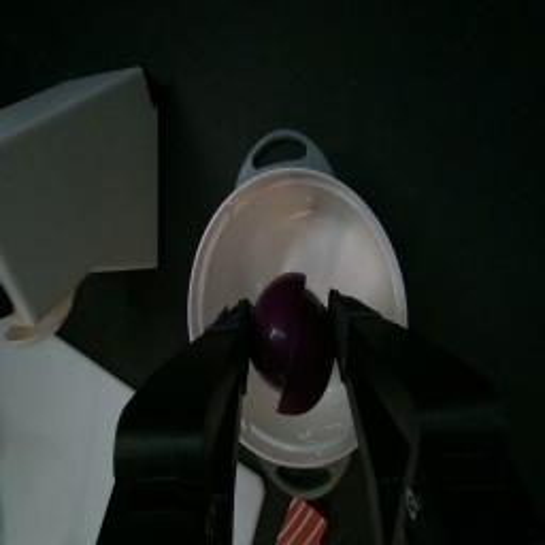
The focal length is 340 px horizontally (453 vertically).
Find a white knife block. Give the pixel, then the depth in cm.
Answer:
x=75, y=182, 17.5 centimetres
